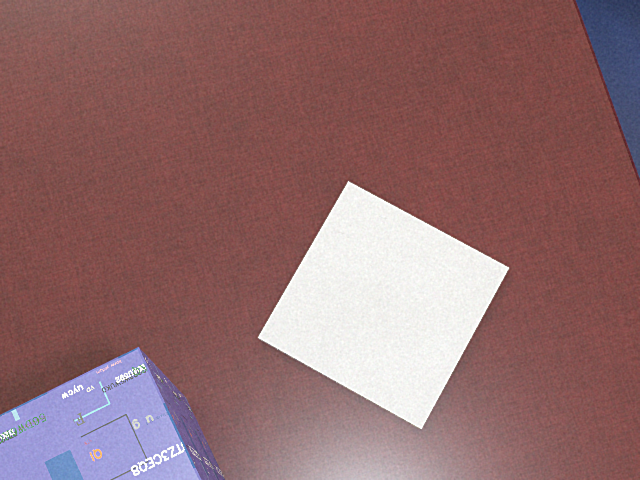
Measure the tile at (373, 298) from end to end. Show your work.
Actual size ≈ 9.3 cm
Edges: (303, 259), (464, 348)
Size in pixels = √((464 − 303)² + (348 − 259)²) = 184 px
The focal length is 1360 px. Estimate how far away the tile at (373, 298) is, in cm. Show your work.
Distance = focal length × actual size / size in pixels = 1360 × 9.3 / 184 = 68.7 cm
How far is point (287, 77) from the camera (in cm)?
72.3
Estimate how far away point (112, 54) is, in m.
0.73
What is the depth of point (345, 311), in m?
0.69
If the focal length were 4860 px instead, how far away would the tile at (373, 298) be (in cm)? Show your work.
Distance = focal length × actual size / size in pixels = 4860 × 9.3 / 184 = 245.6 cm
